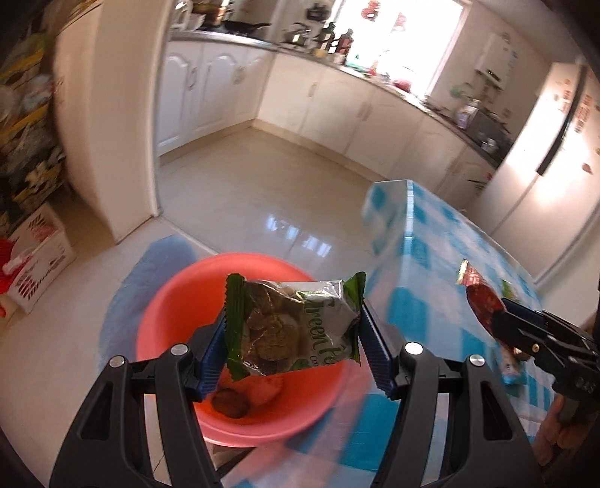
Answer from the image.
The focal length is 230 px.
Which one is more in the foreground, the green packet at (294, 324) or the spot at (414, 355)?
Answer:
the spot at (414, 355)
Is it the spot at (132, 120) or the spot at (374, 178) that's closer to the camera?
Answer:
the spot at (132, 120)
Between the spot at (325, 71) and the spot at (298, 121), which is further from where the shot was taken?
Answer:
the spot at (298, 121)
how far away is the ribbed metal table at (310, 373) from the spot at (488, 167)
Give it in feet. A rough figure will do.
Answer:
There isn't a ribbed metal table in this view.
